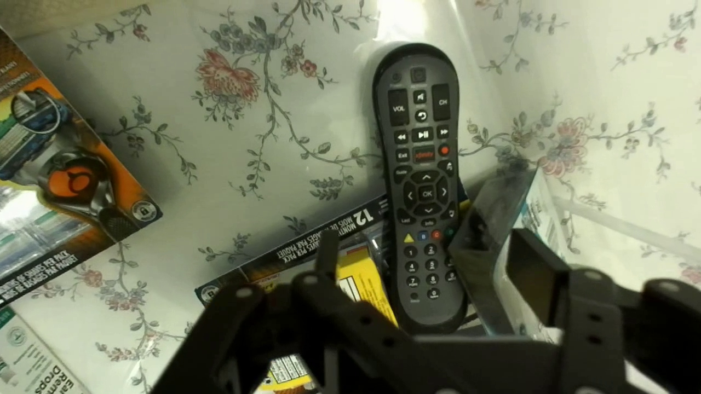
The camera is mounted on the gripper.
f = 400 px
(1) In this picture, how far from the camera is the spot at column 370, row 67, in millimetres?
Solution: Approximately 255 mm.
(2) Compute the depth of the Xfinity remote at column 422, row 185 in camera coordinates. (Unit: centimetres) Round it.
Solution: Around 25 cm.
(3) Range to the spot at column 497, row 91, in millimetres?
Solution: I'd estimate 268 mm.
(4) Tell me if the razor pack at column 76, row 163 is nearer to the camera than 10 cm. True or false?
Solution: False.
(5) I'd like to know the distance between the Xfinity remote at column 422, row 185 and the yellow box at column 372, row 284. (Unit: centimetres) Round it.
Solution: roughly 7 cm
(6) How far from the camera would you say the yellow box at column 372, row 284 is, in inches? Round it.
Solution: I'd estimate 10 in.
